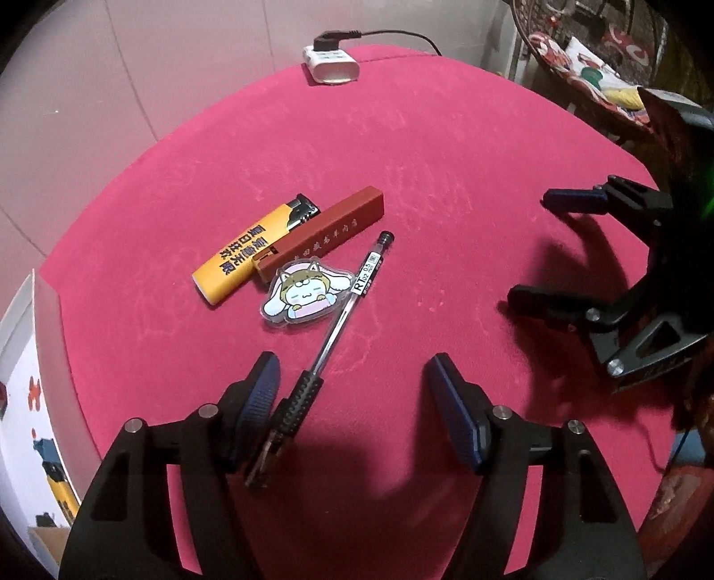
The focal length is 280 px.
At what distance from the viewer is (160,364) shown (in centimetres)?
11.9

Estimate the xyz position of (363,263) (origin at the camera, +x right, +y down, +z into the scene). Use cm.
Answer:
(0.5, -1.5, 13.7)

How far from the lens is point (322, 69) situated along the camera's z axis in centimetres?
24.0

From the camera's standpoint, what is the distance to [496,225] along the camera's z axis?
0.157 metres

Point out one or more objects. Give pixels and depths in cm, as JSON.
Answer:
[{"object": "yellow lighter", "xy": [250, 254], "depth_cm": 13.3}, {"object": "dark red box", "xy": [329, 234], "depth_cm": 13.7}, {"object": "pink cloth", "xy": [445, 155], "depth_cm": 18.9}, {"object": "cartoon charm", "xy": [300, 292], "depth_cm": 12.1}, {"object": "white power strip", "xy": [333, 68], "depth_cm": 24.1}]

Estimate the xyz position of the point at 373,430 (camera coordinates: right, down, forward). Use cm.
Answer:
(0.9, 6.0, 10.8)

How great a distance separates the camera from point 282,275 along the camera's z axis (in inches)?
4.83

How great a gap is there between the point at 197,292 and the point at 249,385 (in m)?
0.080

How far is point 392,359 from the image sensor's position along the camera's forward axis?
0.122 m

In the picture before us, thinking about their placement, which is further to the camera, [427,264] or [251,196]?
[251,196]

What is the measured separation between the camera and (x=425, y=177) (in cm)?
17.6

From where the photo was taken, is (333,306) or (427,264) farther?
(427,264)

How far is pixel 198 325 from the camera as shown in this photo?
5.09 inches

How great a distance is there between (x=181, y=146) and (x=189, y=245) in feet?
0.485

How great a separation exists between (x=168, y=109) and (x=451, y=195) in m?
0.318

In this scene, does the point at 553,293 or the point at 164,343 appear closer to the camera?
the point at 553,293

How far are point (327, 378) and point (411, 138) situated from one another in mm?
193

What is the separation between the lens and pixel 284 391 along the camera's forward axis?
0.116m
